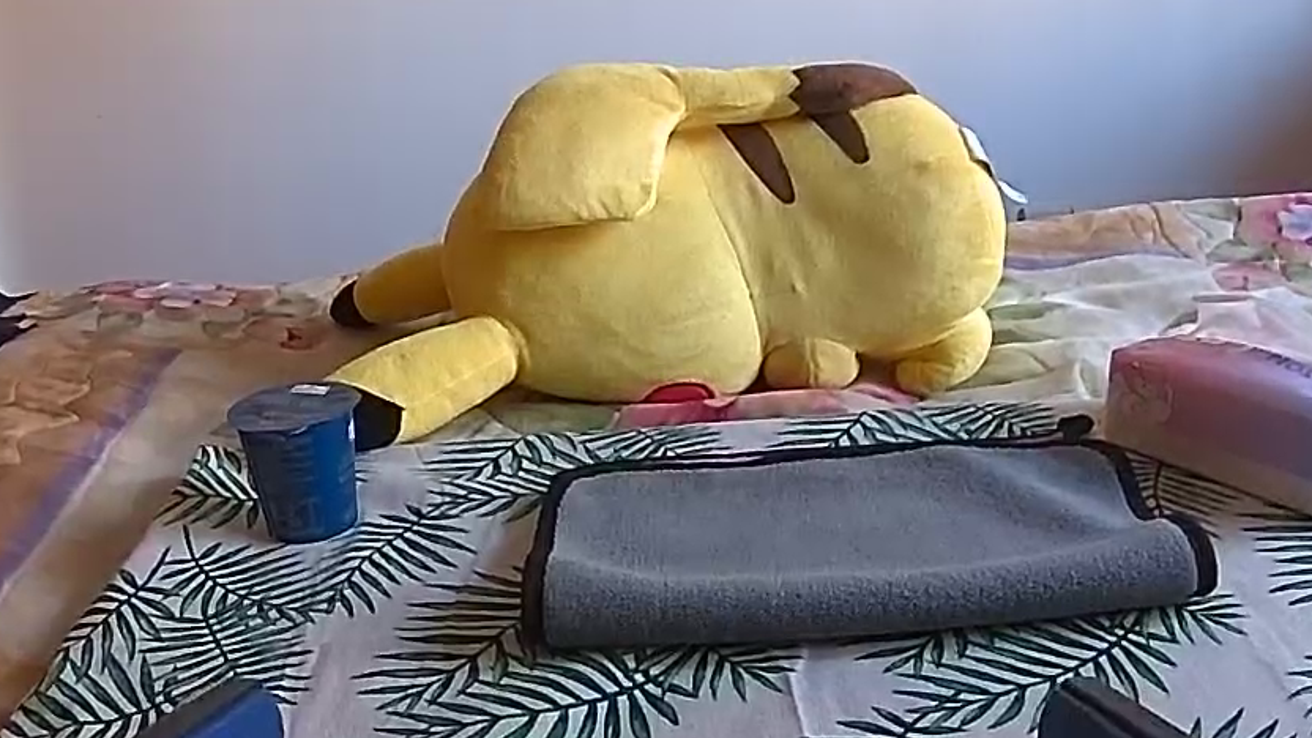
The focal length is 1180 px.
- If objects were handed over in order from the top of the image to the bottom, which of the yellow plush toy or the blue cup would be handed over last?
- The blue cup.
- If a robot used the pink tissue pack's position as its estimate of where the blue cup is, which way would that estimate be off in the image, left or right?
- Right.
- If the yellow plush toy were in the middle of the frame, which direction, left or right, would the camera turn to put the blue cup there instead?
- Left.
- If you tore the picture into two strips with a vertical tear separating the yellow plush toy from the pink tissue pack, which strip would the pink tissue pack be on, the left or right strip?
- Right.
